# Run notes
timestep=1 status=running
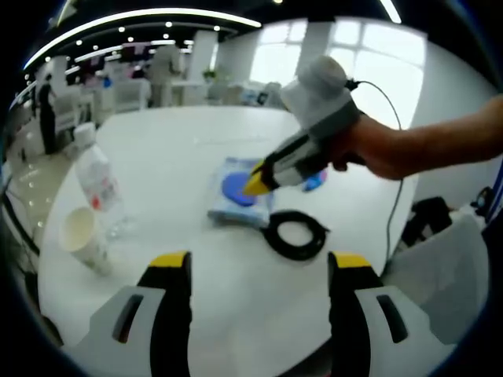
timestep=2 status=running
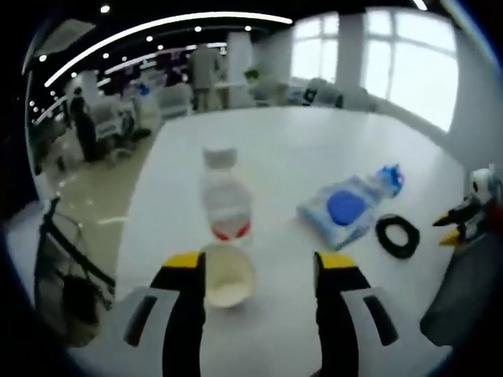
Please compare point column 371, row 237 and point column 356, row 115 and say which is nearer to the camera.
Point column 371, row 237.
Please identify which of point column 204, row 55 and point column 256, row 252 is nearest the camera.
Point column 256, row 252.
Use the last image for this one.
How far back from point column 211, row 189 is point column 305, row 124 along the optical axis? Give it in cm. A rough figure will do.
Around 60 centimeters.
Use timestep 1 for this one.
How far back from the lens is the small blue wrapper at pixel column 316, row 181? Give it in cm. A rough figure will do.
Around 42 centimeters.
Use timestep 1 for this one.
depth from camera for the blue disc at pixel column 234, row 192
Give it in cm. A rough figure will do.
Around 31 centimeters.
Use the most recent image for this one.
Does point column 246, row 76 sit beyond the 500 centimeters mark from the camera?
No.
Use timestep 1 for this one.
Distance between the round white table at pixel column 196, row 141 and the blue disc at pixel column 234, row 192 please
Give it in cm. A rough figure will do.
Around 28 centimeters.
